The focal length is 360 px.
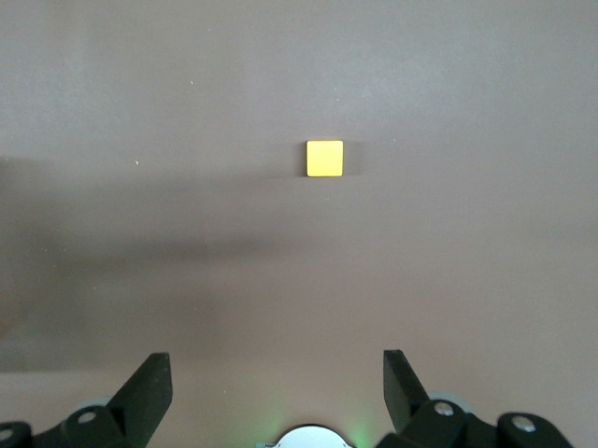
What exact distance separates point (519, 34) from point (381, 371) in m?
0.580

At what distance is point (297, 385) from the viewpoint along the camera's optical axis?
0.673 meters

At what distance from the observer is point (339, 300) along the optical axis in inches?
24.49

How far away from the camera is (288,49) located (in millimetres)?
516

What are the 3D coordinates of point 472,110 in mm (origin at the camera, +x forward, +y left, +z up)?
(532, -253, 171)

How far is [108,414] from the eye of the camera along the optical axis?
0.345ft

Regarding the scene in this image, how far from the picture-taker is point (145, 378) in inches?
4.98

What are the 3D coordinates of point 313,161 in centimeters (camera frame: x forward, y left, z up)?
(52.7, -1.8, 9.3)

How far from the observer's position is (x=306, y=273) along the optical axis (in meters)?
0.610

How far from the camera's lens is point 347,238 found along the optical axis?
591mm

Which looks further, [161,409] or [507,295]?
[507,295]

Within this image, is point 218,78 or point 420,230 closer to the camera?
point 218,78

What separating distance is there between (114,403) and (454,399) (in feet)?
2.319

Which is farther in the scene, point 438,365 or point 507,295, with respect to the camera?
point 438,365

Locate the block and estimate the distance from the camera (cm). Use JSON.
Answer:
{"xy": [323, 159], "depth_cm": 52.6}

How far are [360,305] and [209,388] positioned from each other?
0.328 metres

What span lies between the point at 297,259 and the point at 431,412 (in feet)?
1.648

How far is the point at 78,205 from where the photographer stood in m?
0.587
